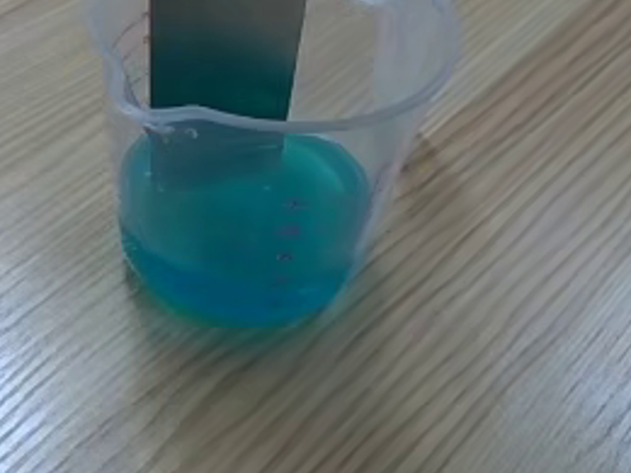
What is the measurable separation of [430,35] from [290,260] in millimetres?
70

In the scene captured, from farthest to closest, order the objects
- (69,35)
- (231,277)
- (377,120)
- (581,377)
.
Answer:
(69,35)
(581,377)
(231,277)
(377,120)

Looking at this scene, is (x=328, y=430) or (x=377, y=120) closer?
(x=377, y=120)

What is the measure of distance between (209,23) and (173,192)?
1.68 inches

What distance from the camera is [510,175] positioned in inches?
13.87

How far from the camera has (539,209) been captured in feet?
1.122

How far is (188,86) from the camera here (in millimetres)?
247

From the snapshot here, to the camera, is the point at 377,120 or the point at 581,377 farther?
the point at 581,377

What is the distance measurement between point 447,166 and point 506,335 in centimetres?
7.8

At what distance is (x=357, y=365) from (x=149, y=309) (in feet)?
0.209

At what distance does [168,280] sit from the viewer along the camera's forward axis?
10.64 inches

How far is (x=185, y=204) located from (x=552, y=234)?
144 millimetres

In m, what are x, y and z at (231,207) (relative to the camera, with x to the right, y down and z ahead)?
(-0.021, -0.007, 0.241)

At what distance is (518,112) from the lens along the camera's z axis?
38.0cm

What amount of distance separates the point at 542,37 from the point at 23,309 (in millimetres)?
254

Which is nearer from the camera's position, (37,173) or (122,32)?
(122,32)

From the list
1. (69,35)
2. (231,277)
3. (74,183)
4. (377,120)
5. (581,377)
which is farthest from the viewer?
(69,35)

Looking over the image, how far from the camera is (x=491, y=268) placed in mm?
318

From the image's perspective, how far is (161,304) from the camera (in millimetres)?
284

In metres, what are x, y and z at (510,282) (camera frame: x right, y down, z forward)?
(0.061, 0.015, 0.314)

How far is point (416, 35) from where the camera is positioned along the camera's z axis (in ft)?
0.883

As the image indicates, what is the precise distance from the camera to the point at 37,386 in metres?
0.256

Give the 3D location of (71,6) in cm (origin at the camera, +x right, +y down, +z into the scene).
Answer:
(-9.9, -9.4, 38.6)
